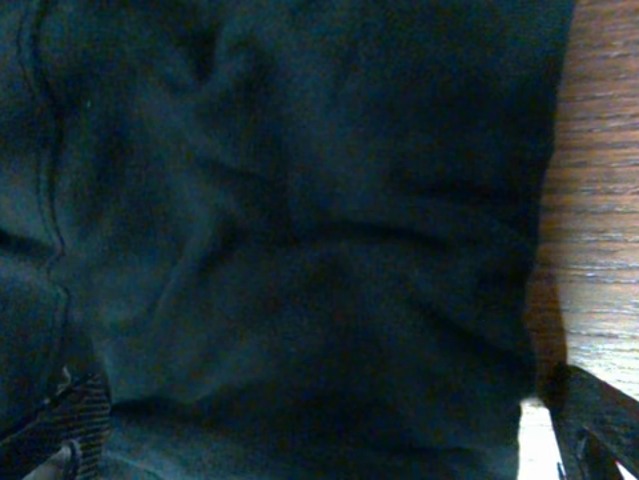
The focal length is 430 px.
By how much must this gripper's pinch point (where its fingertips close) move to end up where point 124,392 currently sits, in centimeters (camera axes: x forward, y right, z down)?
(0.6, -4.4, 0.2)

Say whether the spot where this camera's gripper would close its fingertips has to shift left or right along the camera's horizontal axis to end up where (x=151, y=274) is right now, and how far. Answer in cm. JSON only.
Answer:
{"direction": "left", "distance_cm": 3.7}

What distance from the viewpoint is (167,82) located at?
0.09 m

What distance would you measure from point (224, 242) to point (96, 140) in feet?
0.13

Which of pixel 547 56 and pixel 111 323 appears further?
pixel 111 323

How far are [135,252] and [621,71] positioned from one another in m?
0.11

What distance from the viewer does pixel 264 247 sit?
0.309ft

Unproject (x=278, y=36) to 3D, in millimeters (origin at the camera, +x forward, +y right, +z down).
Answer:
(86, -8, -41)

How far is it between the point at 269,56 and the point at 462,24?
0.123 feet

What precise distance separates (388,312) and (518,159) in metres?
0.04

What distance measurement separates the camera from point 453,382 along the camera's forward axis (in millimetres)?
88

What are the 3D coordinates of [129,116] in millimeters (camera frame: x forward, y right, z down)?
(97, -43, -28)

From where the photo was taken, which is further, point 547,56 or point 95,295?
point 95,295

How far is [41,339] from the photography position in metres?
0.11

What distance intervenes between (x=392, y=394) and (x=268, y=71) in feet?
0.23

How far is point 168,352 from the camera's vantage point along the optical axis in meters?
0.10

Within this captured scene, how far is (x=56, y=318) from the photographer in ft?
0.35

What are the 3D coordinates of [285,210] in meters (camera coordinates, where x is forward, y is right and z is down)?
(0.093, -0.007, -0.006)

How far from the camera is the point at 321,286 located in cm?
9.1

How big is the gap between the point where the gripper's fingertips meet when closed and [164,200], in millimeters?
55

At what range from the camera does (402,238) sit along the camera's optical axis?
0.290 feet

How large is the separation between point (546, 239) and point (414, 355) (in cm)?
3.8

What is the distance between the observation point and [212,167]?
94 mm
